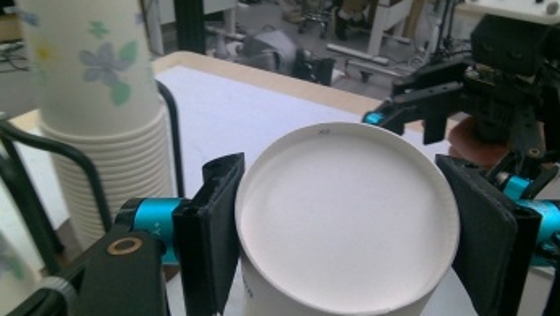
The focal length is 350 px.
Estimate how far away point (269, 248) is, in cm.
8.3
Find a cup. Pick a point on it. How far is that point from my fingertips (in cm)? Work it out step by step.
Where the fingertips would meet: pixel (337, 199), depth ≈ 11.4 cm
Cup: pixel (348, 222), depth ≈ 8.8 cm
Forward = object depth − fingertip depth = 8.8 − 11.4 = -2.6 cm
Right of the fingertips ≈ 0.1 cm
Down from the fingertips ≈ 0.4 cm
Straight-line distance = √(forward² + right² + down²) = √((-2.6)² + 0.1² + 0.4²) = 2.6 cm
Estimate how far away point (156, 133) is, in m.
0.226
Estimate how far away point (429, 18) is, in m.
3.040
